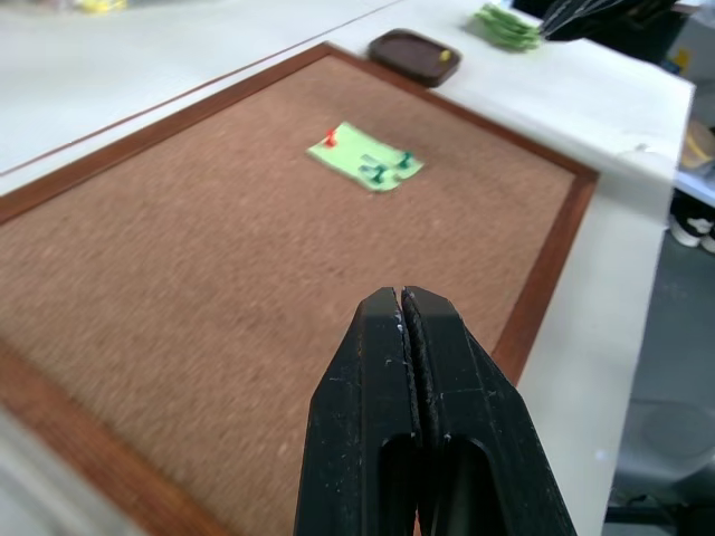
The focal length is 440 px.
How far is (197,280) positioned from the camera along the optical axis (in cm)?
23.2

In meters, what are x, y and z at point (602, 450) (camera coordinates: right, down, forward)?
(0.131, 0.097, 0.231)

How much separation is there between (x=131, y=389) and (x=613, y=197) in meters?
0.392

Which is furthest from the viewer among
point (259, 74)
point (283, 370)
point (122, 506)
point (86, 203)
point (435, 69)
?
point (435, 69)

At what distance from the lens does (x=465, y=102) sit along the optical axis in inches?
17.22

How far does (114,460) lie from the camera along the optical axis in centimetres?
16.8

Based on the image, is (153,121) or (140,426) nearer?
(140,426)

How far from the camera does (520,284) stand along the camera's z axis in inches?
11.12

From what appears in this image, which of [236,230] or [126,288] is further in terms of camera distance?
[236,230]

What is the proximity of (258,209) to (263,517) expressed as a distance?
0.557ft

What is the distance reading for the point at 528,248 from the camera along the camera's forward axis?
305 mm

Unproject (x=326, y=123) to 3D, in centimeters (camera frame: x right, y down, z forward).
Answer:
(-2.4, -11.7, 34.9)

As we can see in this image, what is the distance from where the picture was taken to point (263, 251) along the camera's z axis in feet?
0.826

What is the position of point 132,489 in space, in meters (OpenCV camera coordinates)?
(-0.085, 0.083, 0.163)

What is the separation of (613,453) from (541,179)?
22.0cm

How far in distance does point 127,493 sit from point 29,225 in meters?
0.154

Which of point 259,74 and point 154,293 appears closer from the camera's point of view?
point 154,293

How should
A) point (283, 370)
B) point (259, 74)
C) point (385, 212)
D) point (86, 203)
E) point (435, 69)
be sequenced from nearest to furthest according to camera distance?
1. point (283, 370)
2. point (86, 203)
3. point (385, 212)
4. point (259, 74)
5. point (435, 69)

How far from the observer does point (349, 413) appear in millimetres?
63

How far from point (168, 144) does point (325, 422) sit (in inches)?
10.92

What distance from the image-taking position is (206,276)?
0.768 ft

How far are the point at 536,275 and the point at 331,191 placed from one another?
0.148 metres

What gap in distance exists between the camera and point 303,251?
0.846 ft
